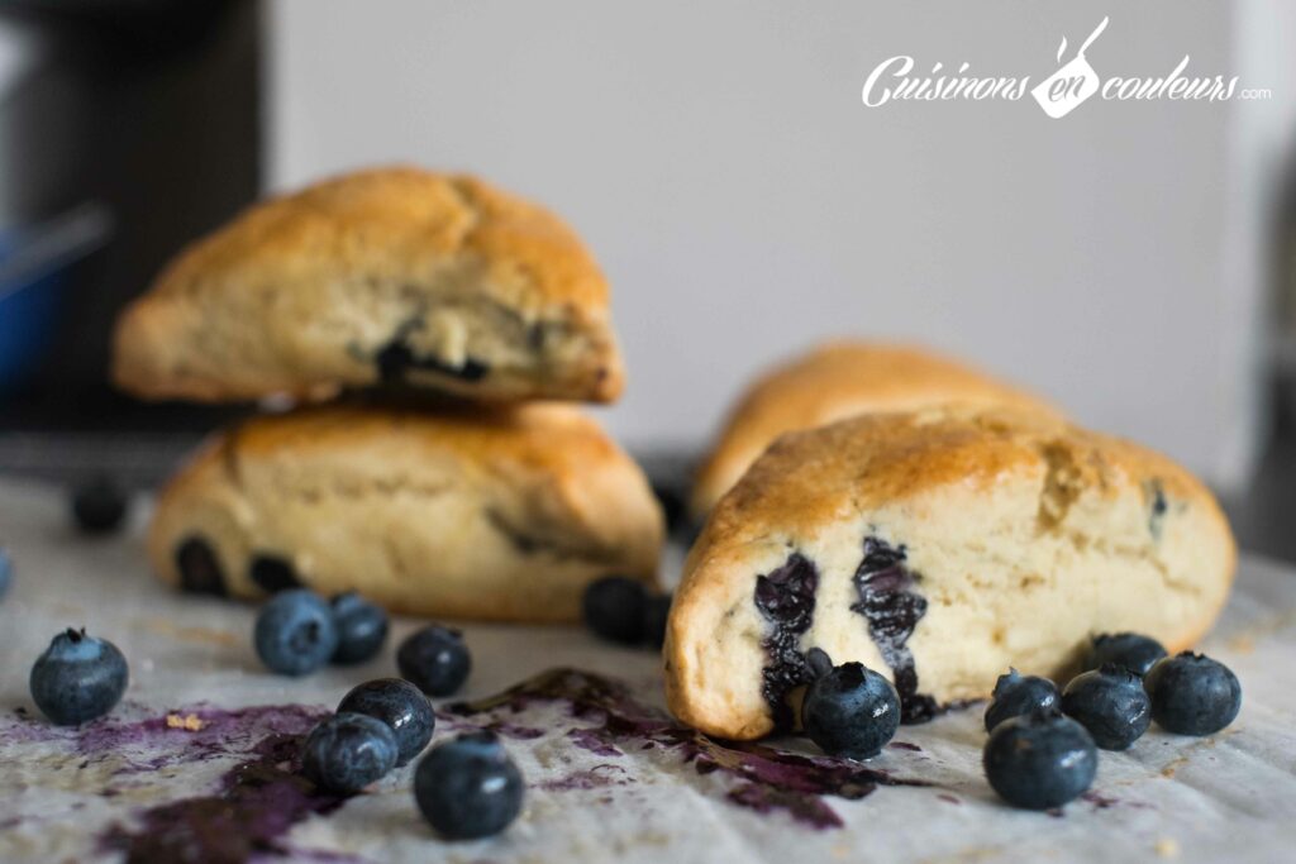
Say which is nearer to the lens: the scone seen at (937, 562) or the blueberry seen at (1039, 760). The blueberry
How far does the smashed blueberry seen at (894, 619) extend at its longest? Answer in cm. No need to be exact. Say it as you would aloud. Three centimetres
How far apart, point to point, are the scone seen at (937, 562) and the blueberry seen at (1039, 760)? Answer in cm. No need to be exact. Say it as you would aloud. Five centimetres
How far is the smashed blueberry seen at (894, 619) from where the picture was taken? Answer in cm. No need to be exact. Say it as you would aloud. Thirty centimetres
